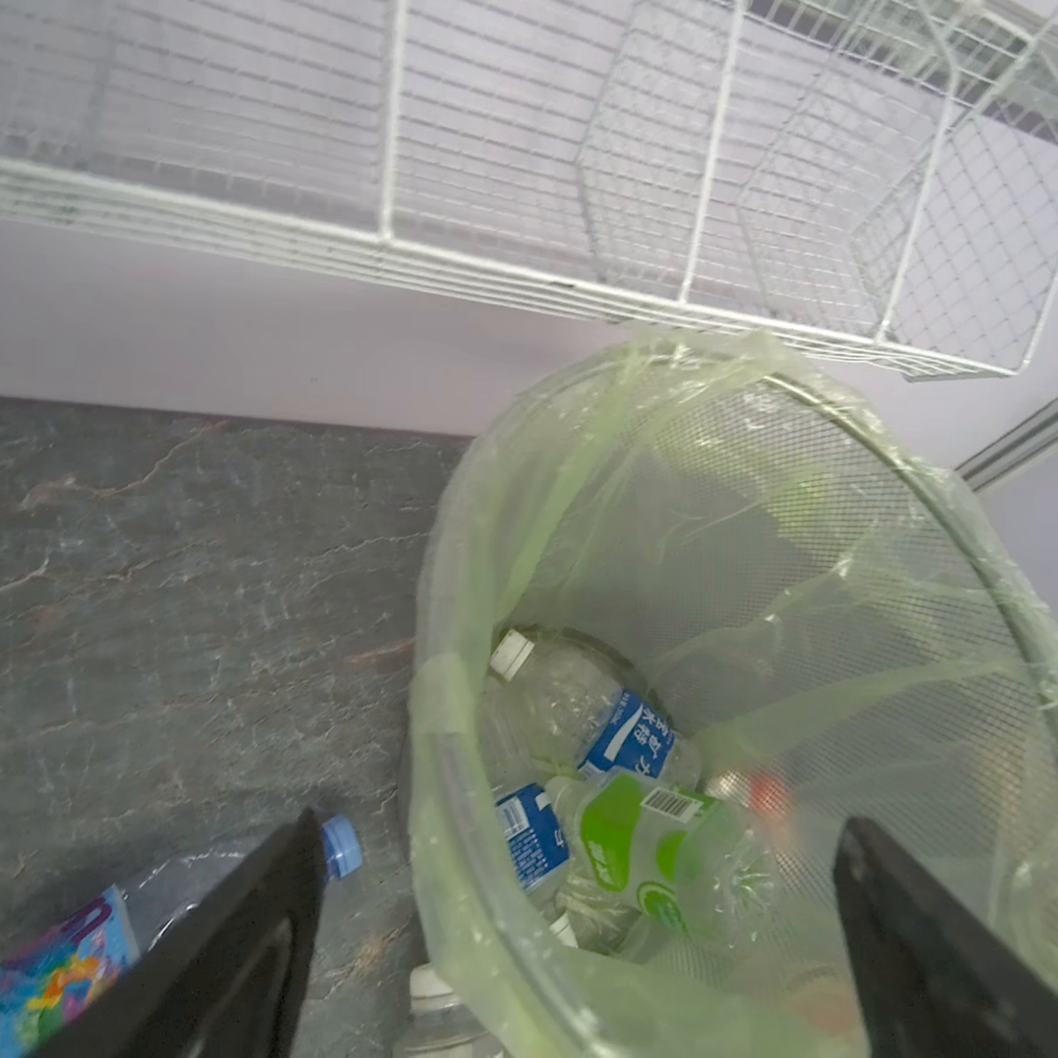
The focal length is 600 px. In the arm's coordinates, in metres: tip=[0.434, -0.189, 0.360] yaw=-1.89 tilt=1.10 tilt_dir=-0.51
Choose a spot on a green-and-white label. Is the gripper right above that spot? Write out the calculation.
Green-and-white label: pixel (651, 838)
Going straight down, the gripper lands at: (468, 896)
Offset right in the image ≈ 0.132 m
Offset up in the image ≈ 0.036 m
Image right, in the arm's axes = (cos(yaw), sin(yaw)) = (cos(-1.89), sin(-1.89)) = (-0.314, -0.949)
Image up, in the arm's axes = (-sin(yaw), cos(yaw)) = (0.949, -0.314)
Move = offset right × image right + offset up × image up = 0.132 × (-0.314, -0.949) + 0.036 × (0.949, -0.314) = (-0.007, -0.137) m
Goal = tip + move = (0.434, -0.189) + (-0.007, -0.137) = (0.427, -0.326) m
Distance to move = √((-0.007)² + (-0.137)²) = 0.137 m
Lined up (within 0.02 m)? 0.137 ≥ 0.02, so no
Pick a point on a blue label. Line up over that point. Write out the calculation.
Blue label: pixel (618, 729)
Going straight down, the gripper lands at: (468, 896)
Offset right in the image ≈ 0.147 m
Offset up in the image ≈ 0.110 m
Image right, in the arm's axes = (cos(yaw), sin(yaw)) = (cos(-1.89), sin(-1.89)) = (-0.314, -0.949)
Image up, in the arm's axes = (-sin(yaw), cos(yaw)) = (0.949, -0.314)
Move = offset right × image right + offset up × image up = 0.147 × (-0.314, -0.949) + 0.110 × (0.949, -0.314) = (0.058, -0.174) m
Goal = tip + move = (0.434, -0.189) + (0.058, -0.174) = (0.492, -0.363) m
Distance to move = √(0.058² + (-0.174)²) = 0.183 m
Lined up before the move (within 0.02 m)? 0.183 ≥ 0.02, so no
